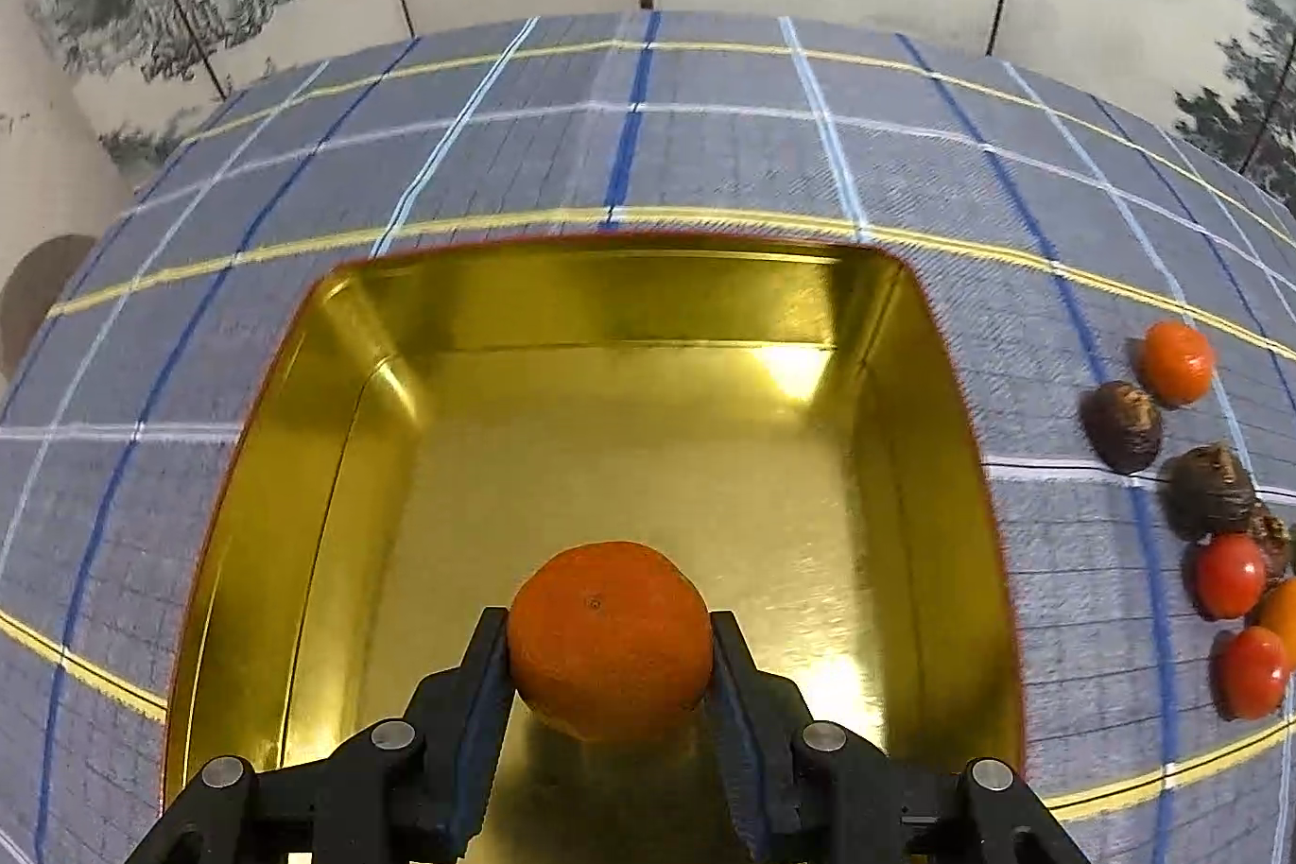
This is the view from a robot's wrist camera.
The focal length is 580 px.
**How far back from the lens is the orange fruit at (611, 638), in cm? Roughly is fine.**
10

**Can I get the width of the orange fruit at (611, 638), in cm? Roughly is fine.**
4

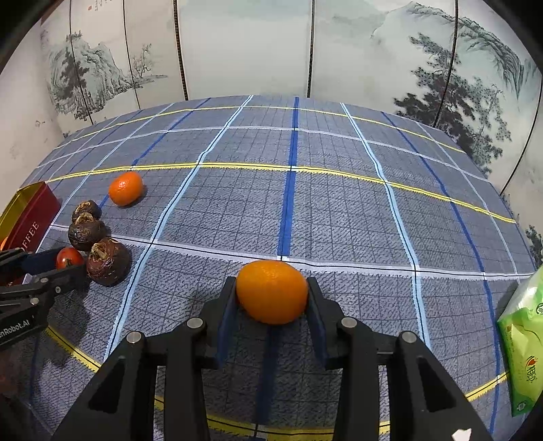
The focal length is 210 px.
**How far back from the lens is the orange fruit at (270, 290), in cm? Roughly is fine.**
9

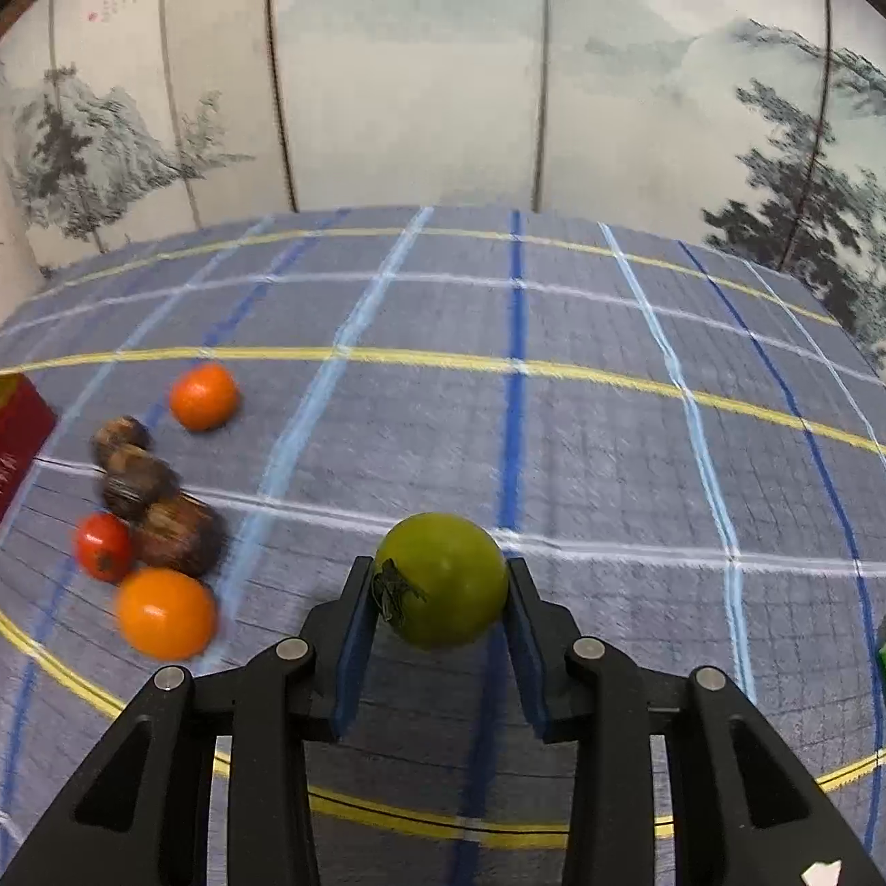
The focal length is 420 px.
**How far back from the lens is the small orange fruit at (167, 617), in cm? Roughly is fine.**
11

